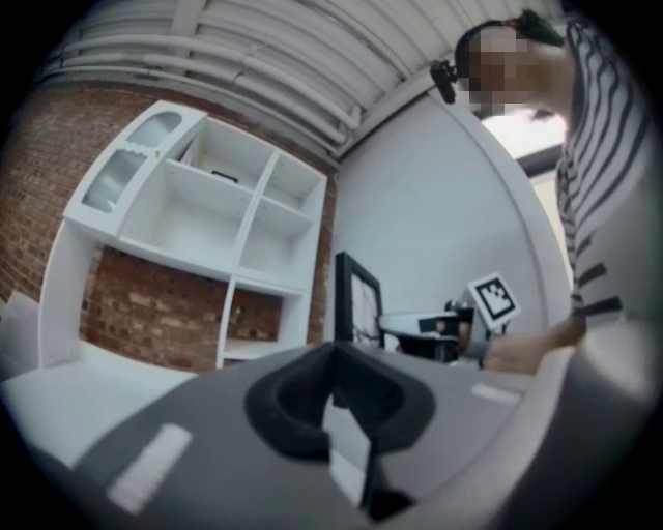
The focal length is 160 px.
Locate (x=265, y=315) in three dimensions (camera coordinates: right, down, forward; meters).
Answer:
(-0.352, 0.265, 0.766)

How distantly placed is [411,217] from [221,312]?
3.360 ft

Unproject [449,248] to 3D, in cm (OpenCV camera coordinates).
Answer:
(45.8, -6.4, 53.0)

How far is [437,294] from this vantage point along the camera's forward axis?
0.523m

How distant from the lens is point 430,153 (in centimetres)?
68.2

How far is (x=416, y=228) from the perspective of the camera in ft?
2.184

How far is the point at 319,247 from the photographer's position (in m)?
1.087

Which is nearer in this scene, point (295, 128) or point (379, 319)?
point (379, 319)

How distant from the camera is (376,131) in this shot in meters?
1.149

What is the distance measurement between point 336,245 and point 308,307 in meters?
0.616

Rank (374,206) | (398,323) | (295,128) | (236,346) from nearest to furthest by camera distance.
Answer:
(398,323)
(236,346)
(374,206)
(295,128)

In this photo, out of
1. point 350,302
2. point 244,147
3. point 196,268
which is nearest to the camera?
point 350,302

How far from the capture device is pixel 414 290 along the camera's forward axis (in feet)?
1.970

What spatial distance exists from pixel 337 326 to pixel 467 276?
1.852 ft

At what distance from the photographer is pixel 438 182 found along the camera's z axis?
0.620 meters

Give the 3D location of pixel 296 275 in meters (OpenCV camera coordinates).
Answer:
(-0.161, 0.049, 0.693)

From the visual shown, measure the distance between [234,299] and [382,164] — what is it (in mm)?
1255

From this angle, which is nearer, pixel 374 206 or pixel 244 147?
pixel 244 147

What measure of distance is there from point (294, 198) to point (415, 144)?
2.814 ft

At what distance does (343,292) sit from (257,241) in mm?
725

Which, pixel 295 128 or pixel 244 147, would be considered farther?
pixel 295 128

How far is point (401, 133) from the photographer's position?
900mm

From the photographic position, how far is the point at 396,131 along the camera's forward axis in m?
0.947
